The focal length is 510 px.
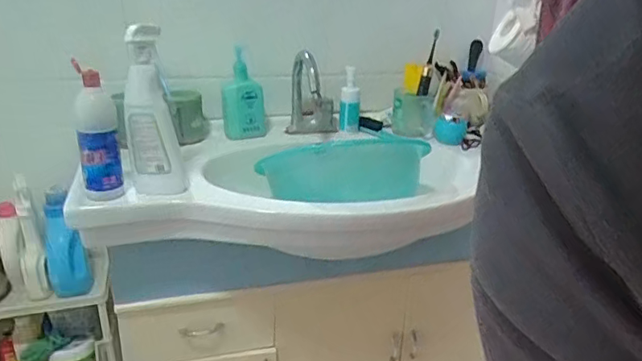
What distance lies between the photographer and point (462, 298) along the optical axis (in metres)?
1.183

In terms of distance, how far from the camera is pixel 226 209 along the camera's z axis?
31.82 inches

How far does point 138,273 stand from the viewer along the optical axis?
90.8 cm

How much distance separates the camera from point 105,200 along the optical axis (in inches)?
31.95

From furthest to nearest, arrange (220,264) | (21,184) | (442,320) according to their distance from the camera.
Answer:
(442,320) > (21,184) > (220,264)

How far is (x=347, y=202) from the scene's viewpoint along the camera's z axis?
89.8 centimetres

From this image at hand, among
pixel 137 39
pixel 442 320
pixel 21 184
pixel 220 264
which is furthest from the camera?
pixel 442 320

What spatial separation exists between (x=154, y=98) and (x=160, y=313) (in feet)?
1.386

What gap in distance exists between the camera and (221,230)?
85.2 centimetres

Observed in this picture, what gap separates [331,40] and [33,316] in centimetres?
88.0

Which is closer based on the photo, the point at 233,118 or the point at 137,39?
the point at 137,39

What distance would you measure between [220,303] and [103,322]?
31.4 centimetres

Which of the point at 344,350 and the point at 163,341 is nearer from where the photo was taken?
the point at 163,341

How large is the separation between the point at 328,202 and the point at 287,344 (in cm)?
37.1

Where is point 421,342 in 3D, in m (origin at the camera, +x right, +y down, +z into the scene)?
(0.236, 0.377, 1.194)

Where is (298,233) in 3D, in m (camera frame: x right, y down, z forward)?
(-0.038, 0.087, 0.840)

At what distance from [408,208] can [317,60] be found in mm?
395

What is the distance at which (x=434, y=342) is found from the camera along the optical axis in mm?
1203

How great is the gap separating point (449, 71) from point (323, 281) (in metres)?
0.612

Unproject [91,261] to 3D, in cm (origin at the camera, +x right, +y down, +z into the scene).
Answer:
(-52.7, 18.6, 117.2)

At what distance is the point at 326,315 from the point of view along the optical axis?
1097mm

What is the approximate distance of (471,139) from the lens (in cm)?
117.7

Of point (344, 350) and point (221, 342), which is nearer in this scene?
point (221, 342)
